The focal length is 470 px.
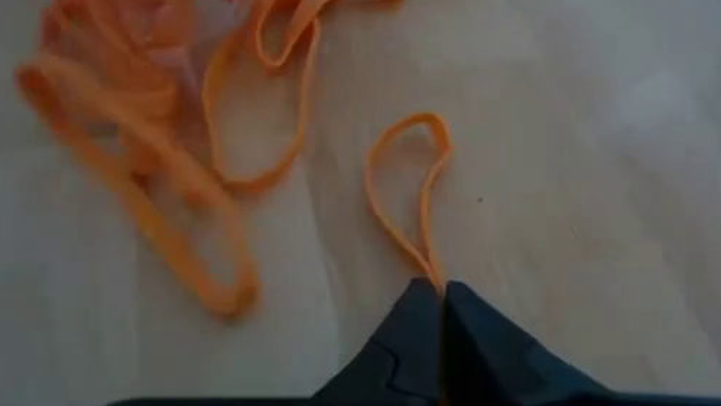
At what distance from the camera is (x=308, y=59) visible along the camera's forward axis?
0.14m

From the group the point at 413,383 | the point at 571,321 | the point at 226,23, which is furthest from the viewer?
the point at 226,23

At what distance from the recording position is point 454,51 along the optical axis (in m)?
0.15

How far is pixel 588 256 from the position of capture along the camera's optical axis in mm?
113

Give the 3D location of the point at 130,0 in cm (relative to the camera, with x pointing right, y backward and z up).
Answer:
(-6.8, -14.4, 6.0)

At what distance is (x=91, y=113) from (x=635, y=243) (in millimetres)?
148

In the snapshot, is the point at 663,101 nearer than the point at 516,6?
Yes

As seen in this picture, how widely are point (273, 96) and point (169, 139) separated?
0.03 meters

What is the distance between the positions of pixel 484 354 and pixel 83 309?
8.7cm

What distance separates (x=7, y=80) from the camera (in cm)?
13.7

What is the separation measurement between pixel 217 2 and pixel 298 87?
4.2cm

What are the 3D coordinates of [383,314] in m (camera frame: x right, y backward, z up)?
(0.005, -0.105, -0.025)

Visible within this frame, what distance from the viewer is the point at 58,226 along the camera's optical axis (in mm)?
114

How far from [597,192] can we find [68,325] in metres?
0.13

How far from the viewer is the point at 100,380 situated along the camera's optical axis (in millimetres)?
96

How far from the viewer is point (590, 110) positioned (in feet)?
0.46

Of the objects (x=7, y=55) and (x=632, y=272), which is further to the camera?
(x=7, y=55)

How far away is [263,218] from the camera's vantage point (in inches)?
4.59

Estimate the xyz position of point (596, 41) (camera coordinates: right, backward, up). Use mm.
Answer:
(80, -156, 55)

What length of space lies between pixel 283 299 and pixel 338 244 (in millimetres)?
18

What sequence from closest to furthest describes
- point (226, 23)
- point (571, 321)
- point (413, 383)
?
point (413, 383) → point (571, 321) → point (226, 23)

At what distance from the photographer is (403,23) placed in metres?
0.16
